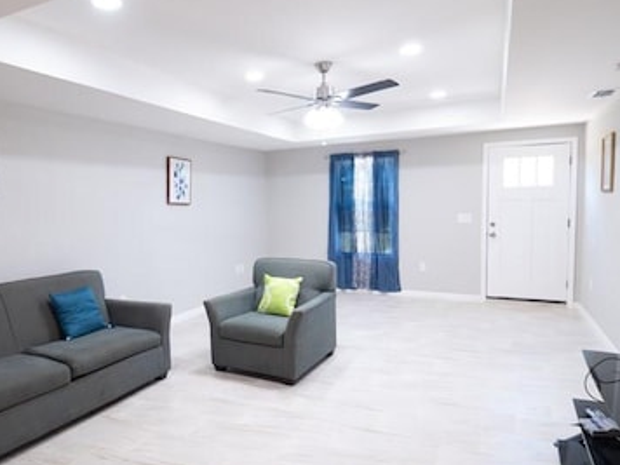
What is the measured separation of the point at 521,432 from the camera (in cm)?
301

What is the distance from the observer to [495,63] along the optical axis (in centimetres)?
447

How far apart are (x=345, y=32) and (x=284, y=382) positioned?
2638mm

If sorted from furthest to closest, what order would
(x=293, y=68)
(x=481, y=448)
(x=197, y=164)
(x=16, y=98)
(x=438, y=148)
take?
(x=438, y=148), (x=197, y=164), (x=293, y=68), (x=16, y=98), (x=481, y=448)

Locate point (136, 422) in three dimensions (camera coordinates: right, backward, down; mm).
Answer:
(-1145, -2919, 1246)

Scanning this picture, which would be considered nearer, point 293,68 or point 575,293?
point 293,68

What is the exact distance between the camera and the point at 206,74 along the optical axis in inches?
168

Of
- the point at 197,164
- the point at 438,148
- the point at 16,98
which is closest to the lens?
the point at 16,98

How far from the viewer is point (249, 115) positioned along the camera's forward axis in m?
5.57

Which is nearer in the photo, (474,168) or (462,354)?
(462,354)

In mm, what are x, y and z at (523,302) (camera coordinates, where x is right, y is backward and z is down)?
(2774, -6742, 943)

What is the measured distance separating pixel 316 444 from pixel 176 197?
3567mm

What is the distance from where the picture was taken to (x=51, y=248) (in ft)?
12.6

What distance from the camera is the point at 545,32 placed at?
2.86m

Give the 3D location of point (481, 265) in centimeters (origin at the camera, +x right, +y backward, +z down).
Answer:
(227, -684, 47)

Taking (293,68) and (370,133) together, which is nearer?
(293,68)

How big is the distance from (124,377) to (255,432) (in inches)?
41.7

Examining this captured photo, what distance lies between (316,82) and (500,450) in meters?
3.52

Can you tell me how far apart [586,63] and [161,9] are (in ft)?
9.41

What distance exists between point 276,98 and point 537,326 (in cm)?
383

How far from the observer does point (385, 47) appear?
153 inches

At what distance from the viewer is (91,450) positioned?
2558mm

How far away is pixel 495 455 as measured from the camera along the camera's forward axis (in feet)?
8.99
